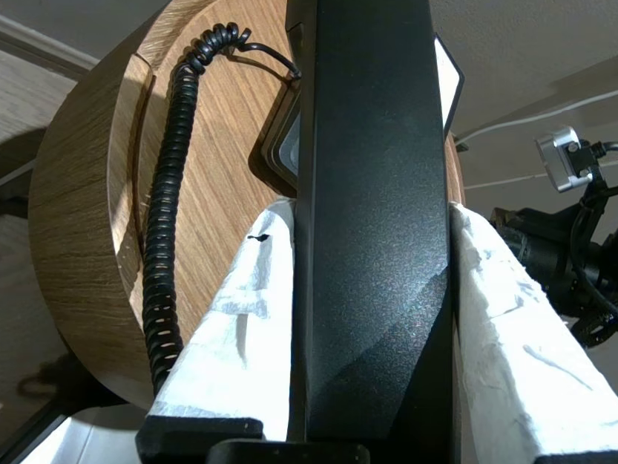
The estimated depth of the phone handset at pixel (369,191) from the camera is 4.0 in.
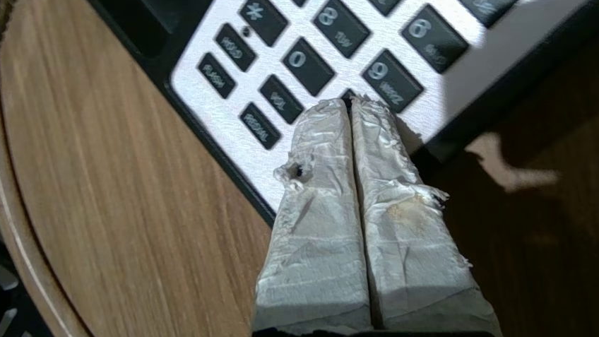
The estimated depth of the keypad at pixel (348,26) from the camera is 4.4 in.
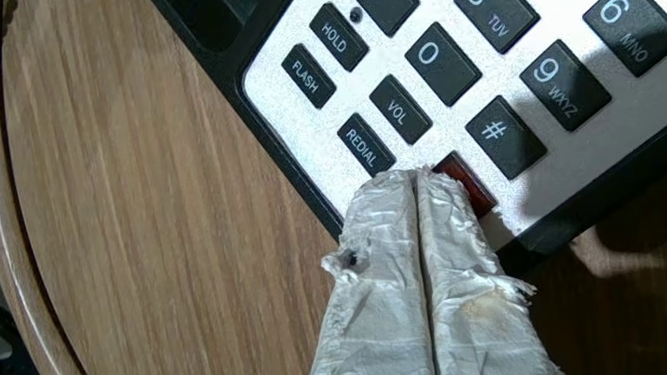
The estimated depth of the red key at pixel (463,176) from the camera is 4.4 in.
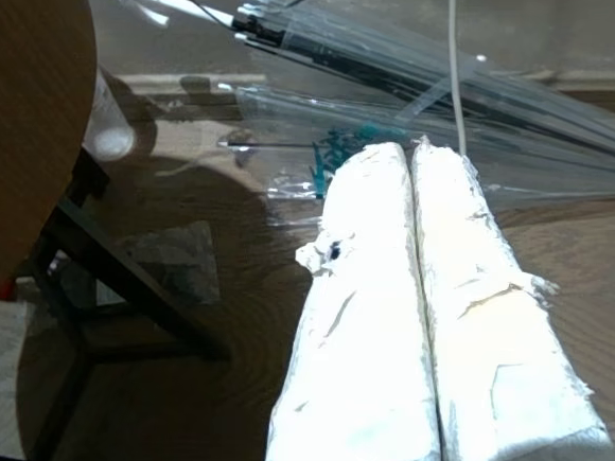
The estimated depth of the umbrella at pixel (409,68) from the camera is 27.3 in.
